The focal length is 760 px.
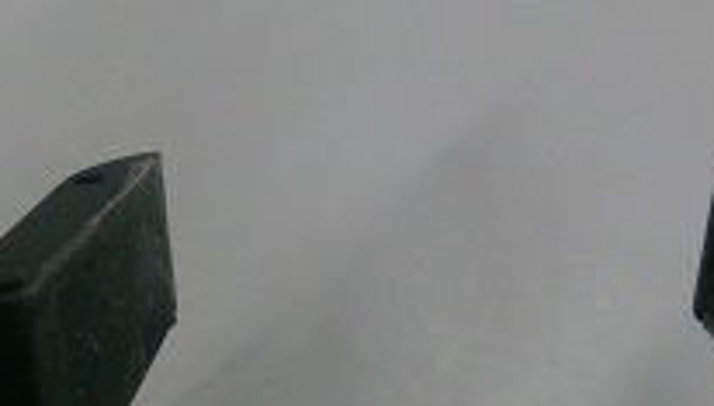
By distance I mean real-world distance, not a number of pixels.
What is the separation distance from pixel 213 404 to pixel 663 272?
0.098m

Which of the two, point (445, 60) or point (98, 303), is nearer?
point (98, 303)

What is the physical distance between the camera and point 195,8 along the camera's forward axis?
178 millimetres

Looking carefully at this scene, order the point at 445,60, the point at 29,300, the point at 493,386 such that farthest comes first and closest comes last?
the point at 445,60
the point at 493,386
the point at 29,300

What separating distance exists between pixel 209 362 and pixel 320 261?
0.030m

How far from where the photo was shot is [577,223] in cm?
16.3

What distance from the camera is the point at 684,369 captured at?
15.2 centimetres

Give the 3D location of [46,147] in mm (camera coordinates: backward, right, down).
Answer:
(-161, -65, -12)

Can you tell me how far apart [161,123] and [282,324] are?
5.2 centimetres

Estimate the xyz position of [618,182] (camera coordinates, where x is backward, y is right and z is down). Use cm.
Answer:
(-16.8, 5.9, -0.5)

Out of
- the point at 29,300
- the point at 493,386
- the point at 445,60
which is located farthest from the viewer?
the point at 445,60

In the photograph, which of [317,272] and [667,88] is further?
[667,88]

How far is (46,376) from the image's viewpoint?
2.93 inches

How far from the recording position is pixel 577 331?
6.06 inches

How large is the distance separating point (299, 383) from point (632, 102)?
0.333 feet

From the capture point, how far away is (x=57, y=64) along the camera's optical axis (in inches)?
6.67

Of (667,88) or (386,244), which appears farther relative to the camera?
(667,88)

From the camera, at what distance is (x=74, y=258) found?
8.1cm

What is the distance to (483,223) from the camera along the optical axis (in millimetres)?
162

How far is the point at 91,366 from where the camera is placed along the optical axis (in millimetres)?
84

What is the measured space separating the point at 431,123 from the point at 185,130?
54mm

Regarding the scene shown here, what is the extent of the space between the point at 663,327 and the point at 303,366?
7.6cm

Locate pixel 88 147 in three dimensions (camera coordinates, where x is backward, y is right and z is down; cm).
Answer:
(-16.2, -5.7, -1.2)
